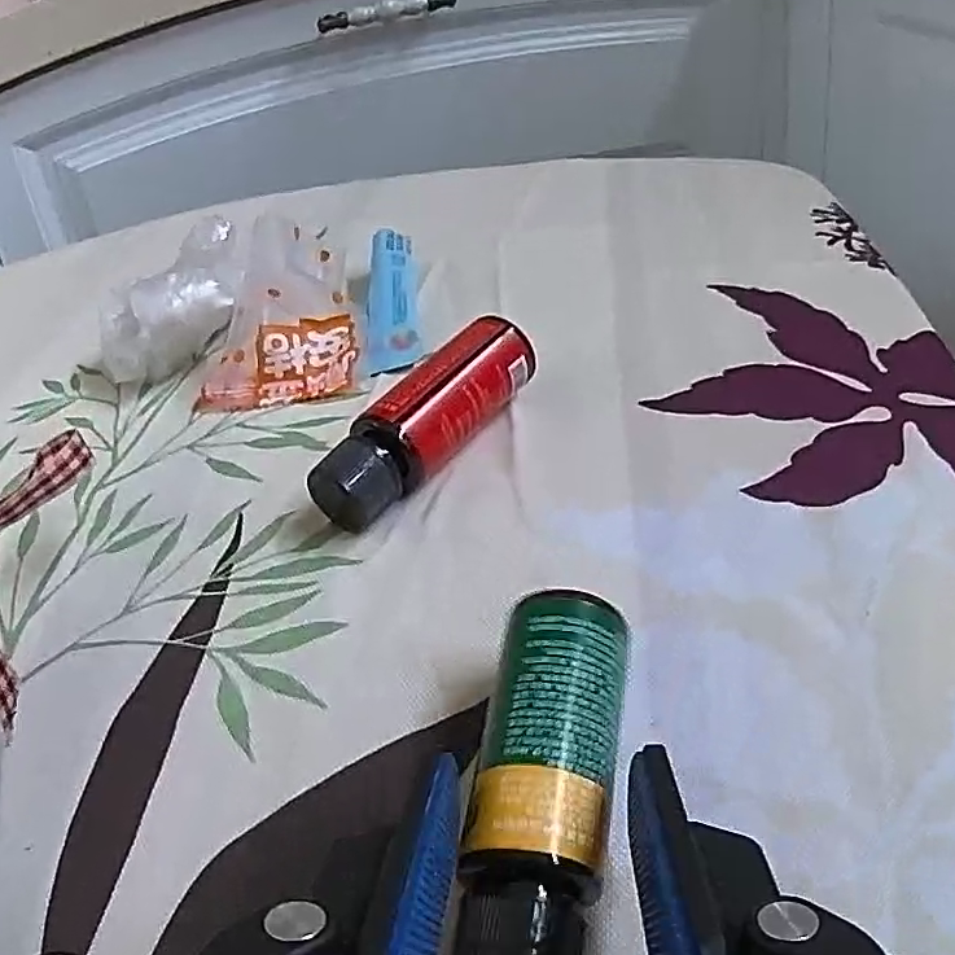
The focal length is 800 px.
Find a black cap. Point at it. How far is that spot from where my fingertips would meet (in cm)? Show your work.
Where the fingertips would meet: at (551, 793), depth ≈ 12.9 cm
Black cap: at (350, 482), depth ≈ 18.2 cm
Forward = object depth - fingertip depth = 18.2 - 12.9 = 5.3 cm
Right of the fingertips ≈ -4.6 cm
Down from the fingertips ≈ -5.8 cm
Total distance = sqrt(forward^2 + right^2 + down^2) = sqrt(5.3^2 + (-4.6)^2 + (-5.8)^2) = 9.1 cm
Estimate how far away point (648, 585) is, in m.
0.173
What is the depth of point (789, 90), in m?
0.723
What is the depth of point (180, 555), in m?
0.194
